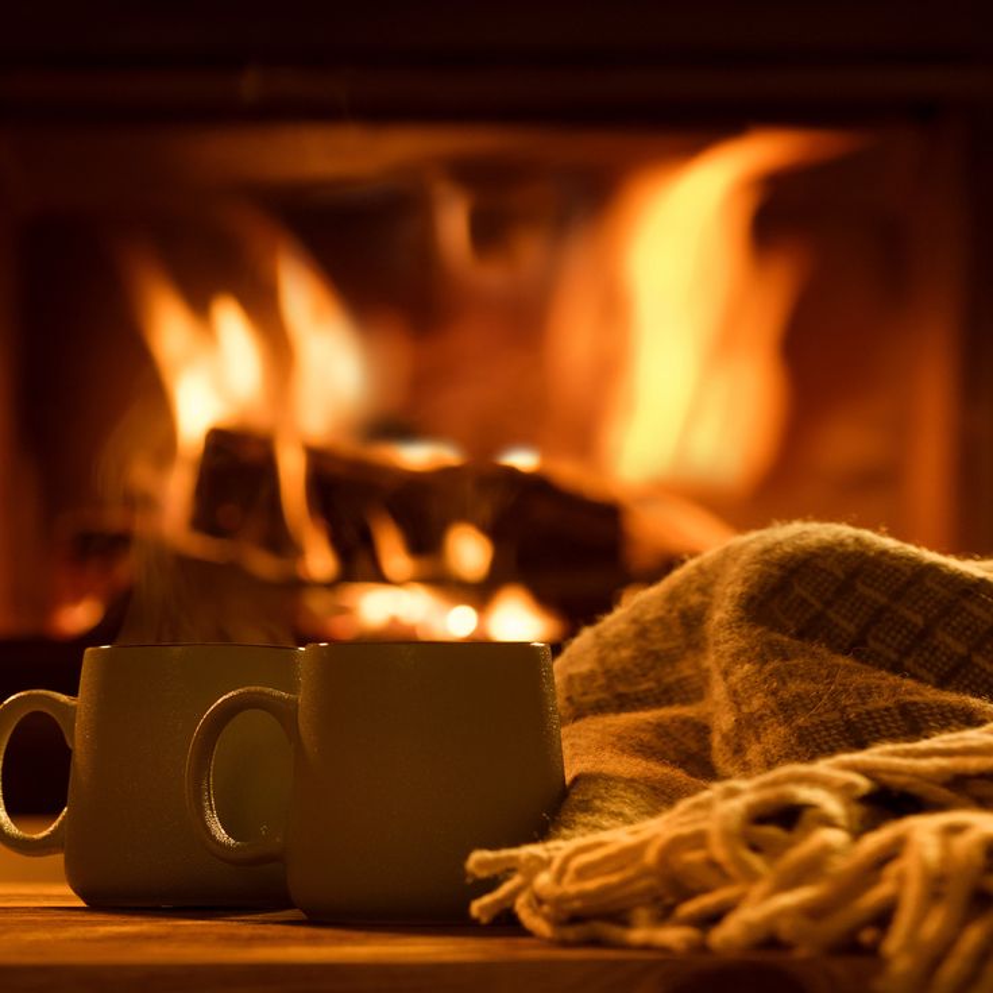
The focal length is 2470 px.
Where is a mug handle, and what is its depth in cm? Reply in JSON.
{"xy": [205, 772], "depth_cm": 79.6}
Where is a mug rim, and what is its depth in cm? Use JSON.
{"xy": [428, 644], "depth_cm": 77.7}
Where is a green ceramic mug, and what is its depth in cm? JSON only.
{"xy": [395, 772], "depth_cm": 77.3}
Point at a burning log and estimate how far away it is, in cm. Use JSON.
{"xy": [422, 522], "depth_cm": 214.0}
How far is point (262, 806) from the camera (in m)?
0.83
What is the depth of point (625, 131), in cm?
224.2
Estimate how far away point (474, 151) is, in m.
2.29
